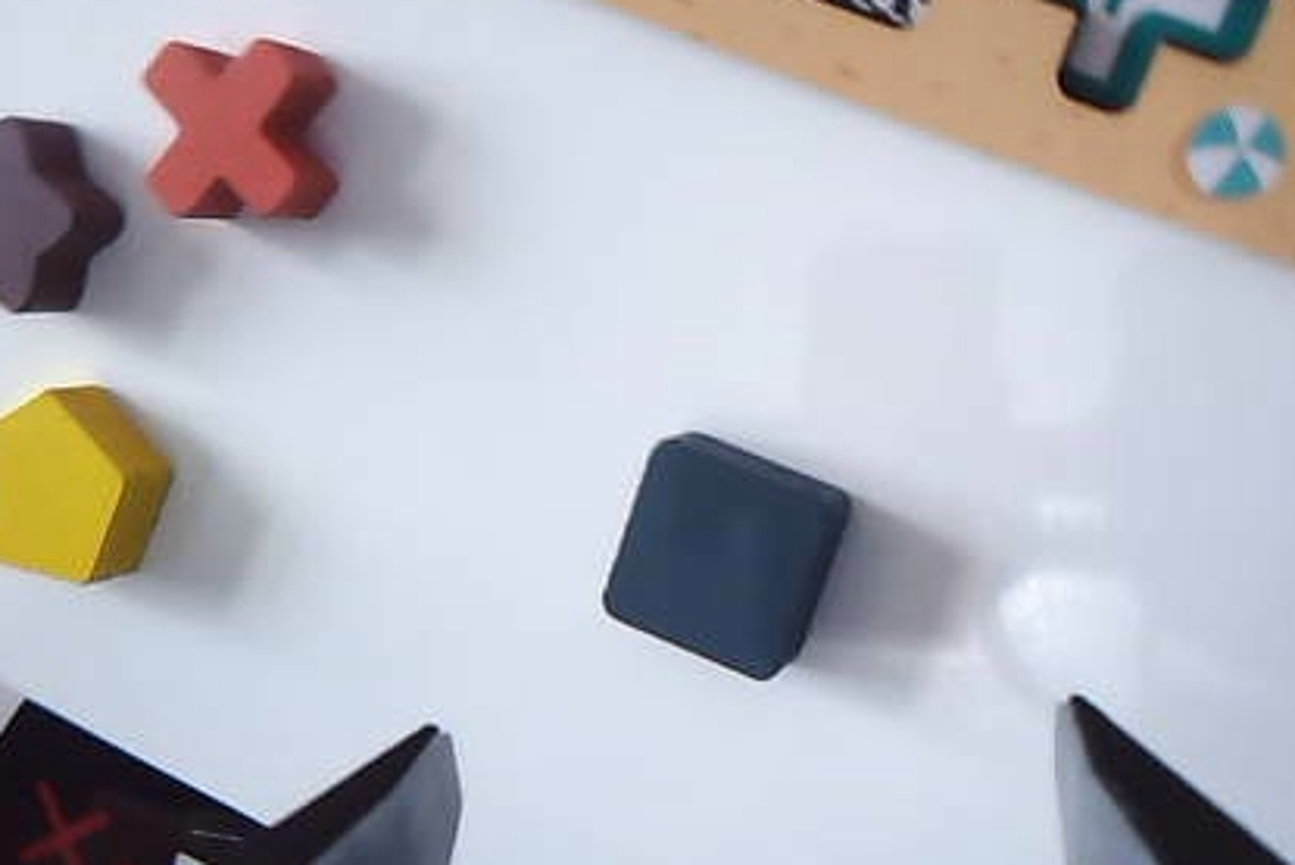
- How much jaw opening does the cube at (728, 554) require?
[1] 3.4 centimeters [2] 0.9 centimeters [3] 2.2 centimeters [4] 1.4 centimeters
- 1
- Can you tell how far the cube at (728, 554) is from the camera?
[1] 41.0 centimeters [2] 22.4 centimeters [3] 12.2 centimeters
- 2
